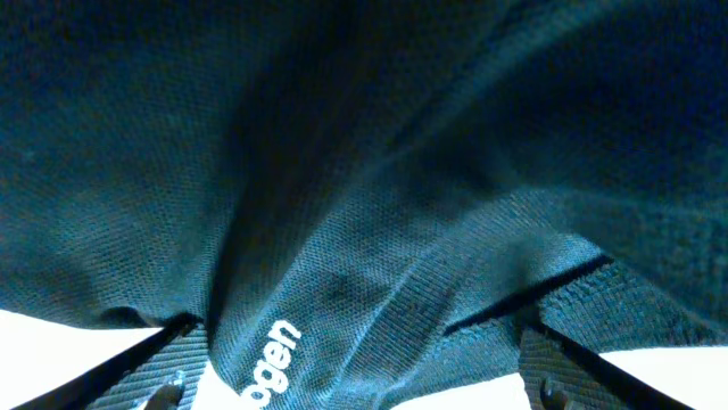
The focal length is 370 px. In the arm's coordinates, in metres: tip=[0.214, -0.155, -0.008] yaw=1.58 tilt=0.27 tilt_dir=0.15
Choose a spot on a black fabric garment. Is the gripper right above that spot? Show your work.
Black fabric garment: at (334, 166)
Going straight down, the gripper lands at: (361, 336)
Offset right in the picture ≈ -0.005 m
Offset up in the picture ≈ 0.049 m
Picture right, in the arm's axes = (cos(yaw), sin(yaw)) = (cos(1.58), sin(1.58)) = (-0.009, 1.000)
Picture up, in the arm's axes = (-sin(yaw), cos(yaw)) = (-1.000, -0.009)
Move = offset right * picture right + offset up * picture up = -0.005 * (-0.009, 1.000) + 0.049 * (-1.000, -0.009) = (-0.049, -0.005) m
Goal = tip + move = (0.214, -0.155) + (-0.049, -0.005) = (0.165, -0.160) m
Distance to move = sqrt((-0.049)^2 + (-0.005)^2) = 0.049 m
Lined up (within 0.02 m)? 0.049 >= 0.02, so no
